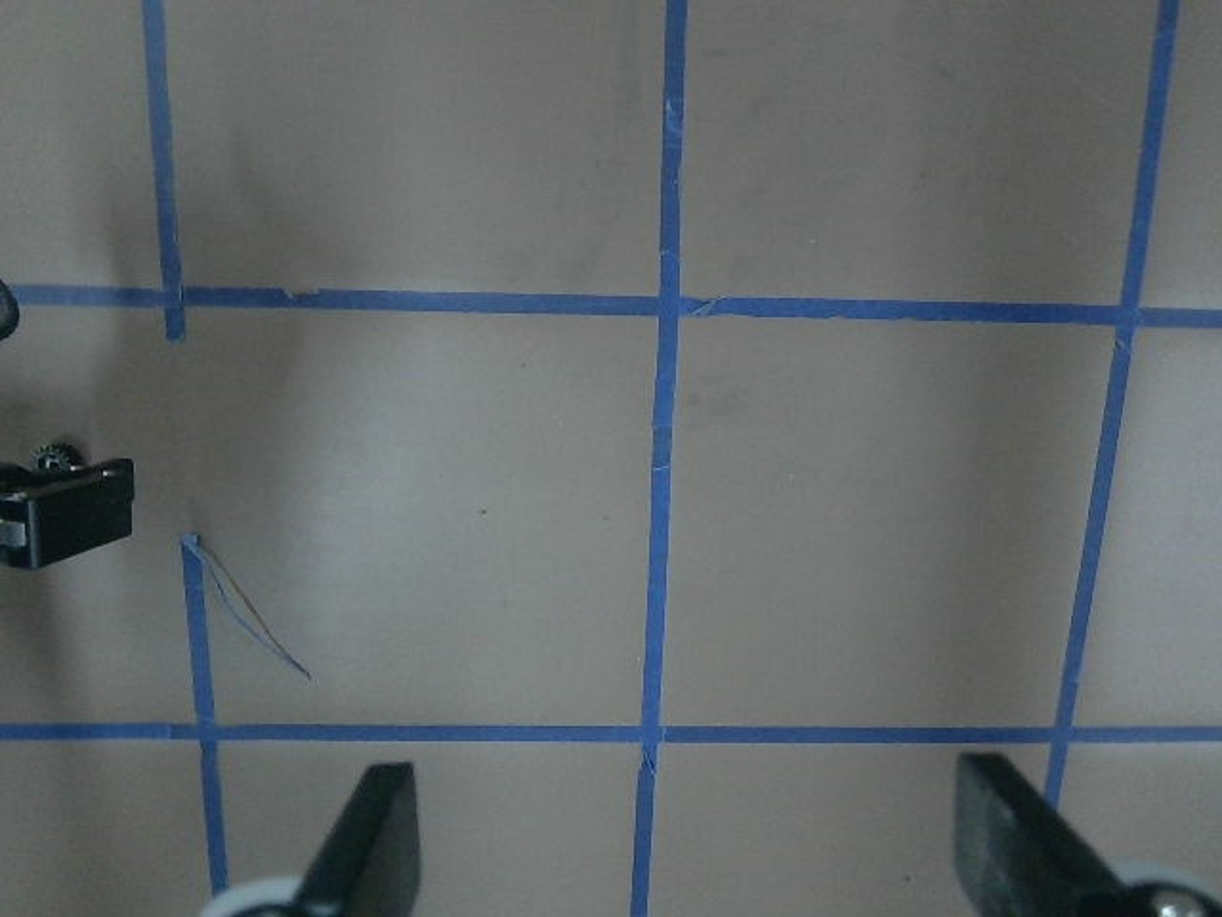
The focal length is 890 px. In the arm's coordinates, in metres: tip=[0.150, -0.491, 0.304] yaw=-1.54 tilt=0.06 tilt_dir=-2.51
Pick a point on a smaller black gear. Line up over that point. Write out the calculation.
Smaller black gear: at (58, 453)
Where the gripper would land: (618, 473)
Gap right in the picture ≈ -0.284 m
Gap up in the picture ≈ 0.020 m
Picture right, in the arm's axes = (cos(yaw), sin(yaw)) = (cos(-1.54), sin(-1.54)) = (0.031, -1.000)
Picture up, in the arm's axes = (-sin(yaw), cos(yaw)) = (1.000, 0.031)
Move = gap right × picture right + gap up × picture up = -0.284 × (0.031, -1.000) + 0.020 × (1.000, 0.031) = (0.011, 0.285) m
Target = tip + move = (0.150, -0.491) + (0.011, 0.285) = (0.161, -0.206) m
Length of the move = √(0.011² + 0.285²) = 0.285 m
Already lined up (within 0.02 m)? 0.285 ≥ 0.02, so no
